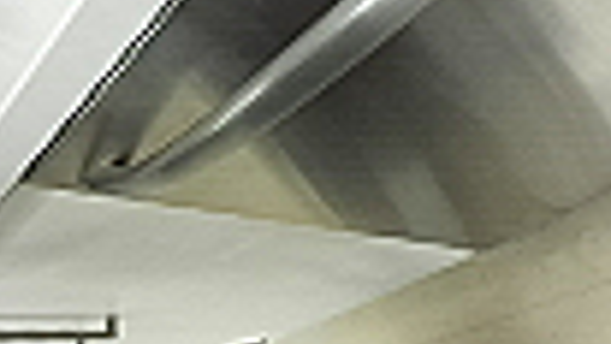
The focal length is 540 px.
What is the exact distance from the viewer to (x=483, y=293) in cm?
98.7

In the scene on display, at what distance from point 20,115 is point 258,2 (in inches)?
6.56

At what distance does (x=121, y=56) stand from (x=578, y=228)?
2.685 feet

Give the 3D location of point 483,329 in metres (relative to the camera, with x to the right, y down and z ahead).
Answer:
(0.325, 0.286, 0.974)

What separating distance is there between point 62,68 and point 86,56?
1.7 cm

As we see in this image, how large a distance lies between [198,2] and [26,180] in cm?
22.7

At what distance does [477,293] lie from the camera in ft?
3.267

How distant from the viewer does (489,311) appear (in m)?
0.973

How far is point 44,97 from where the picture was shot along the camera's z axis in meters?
0.333

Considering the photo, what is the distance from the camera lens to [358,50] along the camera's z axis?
0.257 meters

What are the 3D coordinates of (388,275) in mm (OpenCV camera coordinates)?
(144, 178, 927)

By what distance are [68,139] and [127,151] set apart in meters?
0.040

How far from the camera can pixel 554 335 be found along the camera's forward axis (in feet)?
2.886

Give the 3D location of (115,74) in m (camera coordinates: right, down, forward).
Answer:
(-0.113, -0.059, 0.329)

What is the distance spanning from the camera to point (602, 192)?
2.481 ft

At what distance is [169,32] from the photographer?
1.011 feet

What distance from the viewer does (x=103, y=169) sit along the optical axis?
1.361ft

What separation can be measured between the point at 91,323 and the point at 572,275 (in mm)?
780
